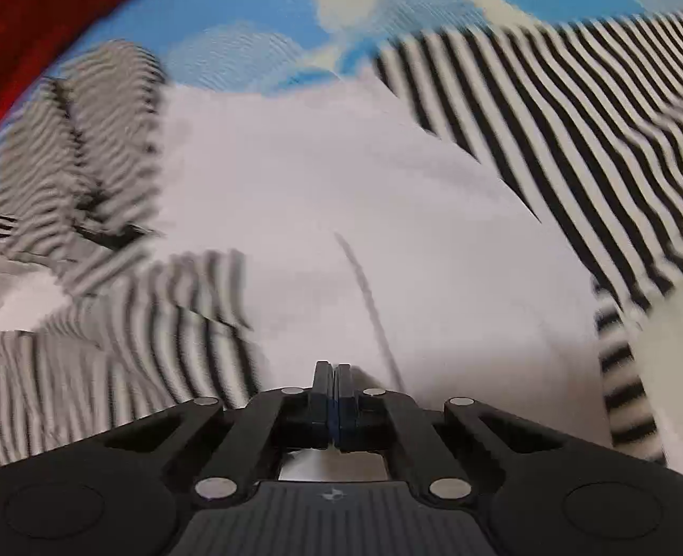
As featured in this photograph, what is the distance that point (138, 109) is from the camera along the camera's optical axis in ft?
0.91

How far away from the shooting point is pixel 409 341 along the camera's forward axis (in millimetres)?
175

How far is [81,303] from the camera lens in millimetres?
242

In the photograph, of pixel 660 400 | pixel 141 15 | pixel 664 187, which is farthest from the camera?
pixel 141 15

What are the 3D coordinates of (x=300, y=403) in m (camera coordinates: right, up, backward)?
(-0.011, -0.033, -0.100)

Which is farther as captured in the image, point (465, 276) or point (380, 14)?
point (380, 14)

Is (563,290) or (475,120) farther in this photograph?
(475,120)

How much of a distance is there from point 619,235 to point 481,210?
76 mm

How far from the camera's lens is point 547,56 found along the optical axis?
212 mm

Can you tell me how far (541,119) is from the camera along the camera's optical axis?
0.20m

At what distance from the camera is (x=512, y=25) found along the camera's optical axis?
0.23 meters

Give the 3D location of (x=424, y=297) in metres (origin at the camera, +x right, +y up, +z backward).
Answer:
(0.038, -0.009, -0.181)

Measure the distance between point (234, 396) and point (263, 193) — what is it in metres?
0.12

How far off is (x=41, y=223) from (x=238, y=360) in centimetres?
24.2

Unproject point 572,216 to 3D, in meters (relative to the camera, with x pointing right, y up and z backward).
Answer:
(0.116, 0.031, -0.175)

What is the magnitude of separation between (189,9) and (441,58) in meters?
0.34

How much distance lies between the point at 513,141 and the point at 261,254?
0.15 metres

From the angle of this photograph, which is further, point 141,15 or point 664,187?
point 141,15

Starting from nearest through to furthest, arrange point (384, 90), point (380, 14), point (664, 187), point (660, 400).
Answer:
point (660, 400) → point (664, 187) → point (384, 90) → point (380, 14)

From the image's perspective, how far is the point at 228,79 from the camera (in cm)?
29.1

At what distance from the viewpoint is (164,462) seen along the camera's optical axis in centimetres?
6.1

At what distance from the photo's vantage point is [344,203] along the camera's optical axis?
0.21 meters

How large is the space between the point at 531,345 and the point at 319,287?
104mm
